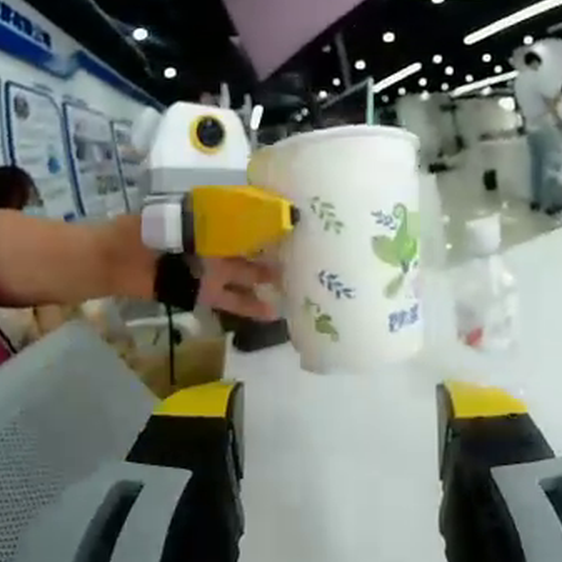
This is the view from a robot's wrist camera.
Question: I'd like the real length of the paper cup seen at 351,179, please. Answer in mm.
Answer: 80 mm

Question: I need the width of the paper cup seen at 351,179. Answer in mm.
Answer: 48 mm

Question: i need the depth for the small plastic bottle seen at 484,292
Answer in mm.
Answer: 284 mm

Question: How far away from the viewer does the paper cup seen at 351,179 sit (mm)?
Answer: 110 mm

